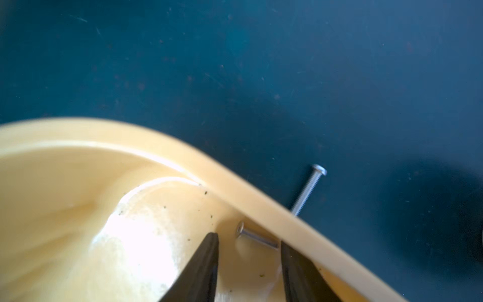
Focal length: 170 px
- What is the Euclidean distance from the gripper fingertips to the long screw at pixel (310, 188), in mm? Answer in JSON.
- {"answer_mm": 53}
